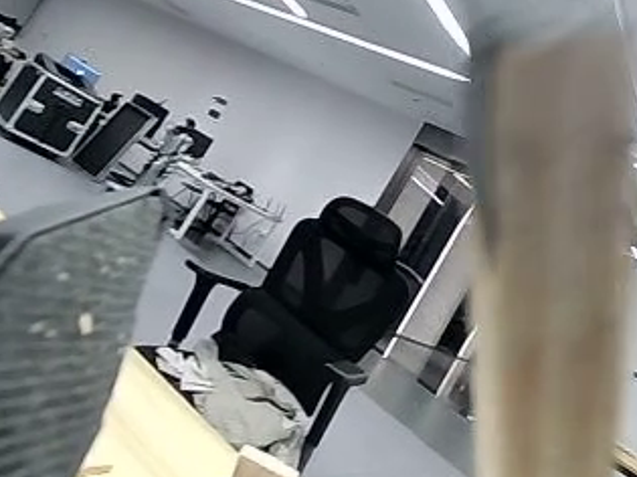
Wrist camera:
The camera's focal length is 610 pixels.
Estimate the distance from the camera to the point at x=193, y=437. 98.0 cm
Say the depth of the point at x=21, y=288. 6.7 cm
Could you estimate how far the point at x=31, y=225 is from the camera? 7.1 cm
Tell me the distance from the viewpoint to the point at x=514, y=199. 8.2 cm
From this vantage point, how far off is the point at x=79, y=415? 7.7 cm
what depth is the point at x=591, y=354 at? 8.5 cm
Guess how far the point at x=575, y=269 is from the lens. 8.2 cm
